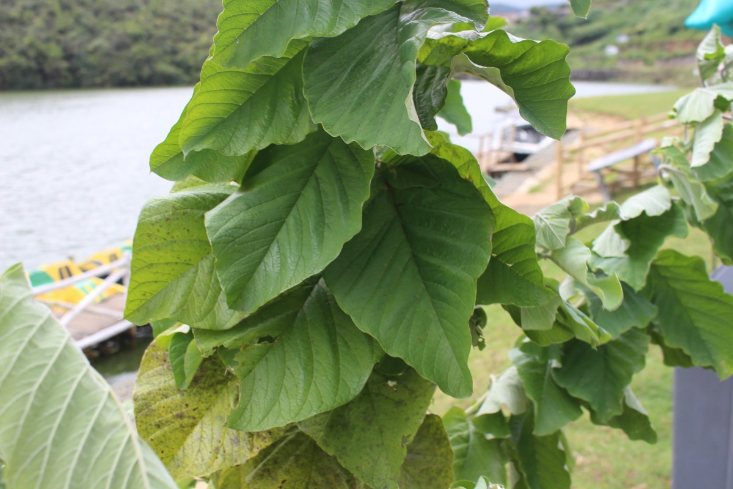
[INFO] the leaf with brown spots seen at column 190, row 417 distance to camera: 27.5 inches
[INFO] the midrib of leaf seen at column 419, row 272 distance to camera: 26.4 inches
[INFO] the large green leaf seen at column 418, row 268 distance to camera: 26.5 inches
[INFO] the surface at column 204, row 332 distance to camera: 26.6 inches
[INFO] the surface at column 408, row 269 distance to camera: 26.5 inches
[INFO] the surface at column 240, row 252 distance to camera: 26.0 inches
